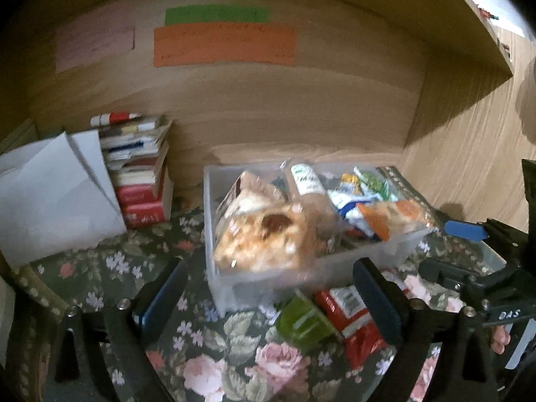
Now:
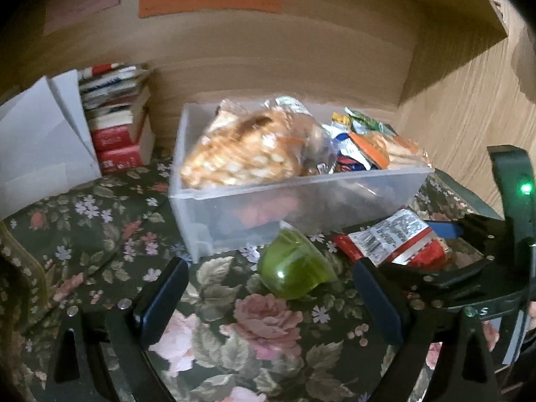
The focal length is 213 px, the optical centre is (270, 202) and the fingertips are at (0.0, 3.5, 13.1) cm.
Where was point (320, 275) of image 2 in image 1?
[325, 331]
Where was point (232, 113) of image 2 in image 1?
[252, 190]
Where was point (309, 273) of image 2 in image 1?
[316, 330]
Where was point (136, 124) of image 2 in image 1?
[158, 181]
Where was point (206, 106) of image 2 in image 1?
[225, 169]
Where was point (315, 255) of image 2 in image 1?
[321, 317]
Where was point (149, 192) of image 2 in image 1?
[174, 250]
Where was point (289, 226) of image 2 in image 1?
[302, 295]
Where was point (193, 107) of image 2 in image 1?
[213, 171]
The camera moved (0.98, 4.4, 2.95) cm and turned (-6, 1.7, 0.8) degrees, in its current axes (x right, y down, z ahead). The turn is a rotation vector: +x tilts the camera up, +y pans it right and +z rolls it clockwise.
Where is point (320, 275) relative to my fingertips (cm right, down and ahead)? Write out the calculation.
Same point in image 1: (325, 331)
Lens distortion: too large to triangulate
Depth: about 12.7 cm
Right of the camera: about 3.1 cm
Down from the camera: about 4.6 cm
Offset = (right, down, depth) - fingertips = (3.1, 4.6, 12.7) - (0.0, 3.5, 13.1) = (3.1, 1.1, -0.4) cm
Would the fingertips close on that exact spot? maybe
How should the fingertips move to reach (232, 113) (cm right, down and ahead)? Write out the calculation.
Same point in image 1: (252, 190)
Lens distortion: too large to triangulate
Depth: about 16.7 cm
Right of the camera: about -3.3 cm
Down from the camera: about -7.5 cm
Offset = (right, down, depth) - fingertips = (-3.3, -7.5, 16.7) - (0.0, 3.5, 13.1) = (-3.3, -11.0, 3.6) cm
Would the fingertips close on that exact spot? no
